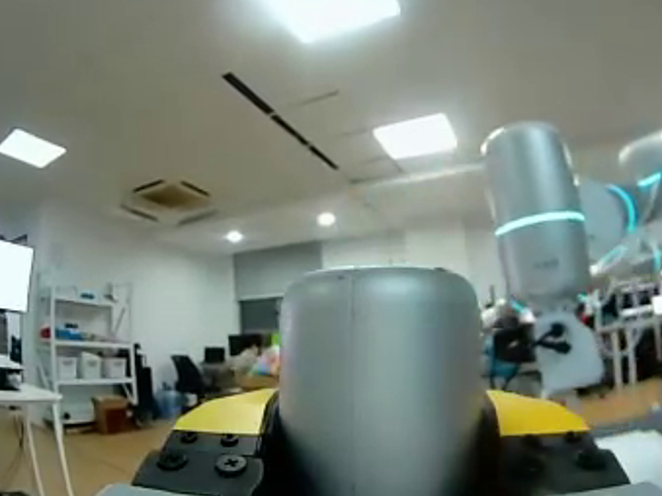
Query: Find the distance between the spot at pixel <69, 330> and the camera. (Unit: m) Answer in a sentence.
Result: The camera depth at the spot at pixel <69, 330> is 3.75 m.
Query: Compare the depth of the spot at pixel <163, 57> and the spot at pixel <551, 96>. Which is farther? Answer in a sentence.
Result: Ranking the spot at pixel <163, 57> and the spot at pixel <551, 96> by depth, the farther comes out as the spot at pixel <551, 96>.
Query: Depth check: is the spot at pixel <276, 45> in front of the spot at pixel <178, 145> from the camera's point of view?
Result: Yes
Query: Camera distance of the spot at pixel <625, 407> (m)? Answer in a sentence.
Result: In camera coordinates, the spot at pixel <625, 407> has a depth of 2.72 m.
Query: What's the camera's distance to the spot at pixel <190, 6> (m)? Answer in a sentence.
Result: In this image, the depth of the spot at pixel <190, 6> is roughly 1.85 m.
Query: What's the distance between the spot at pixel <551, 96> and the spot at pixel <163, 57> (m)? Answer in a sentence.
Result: In the real scene, the spot at pixel <551, 96> and the spot at pixel <163, 57> are separated by 2.82 m, point to point.
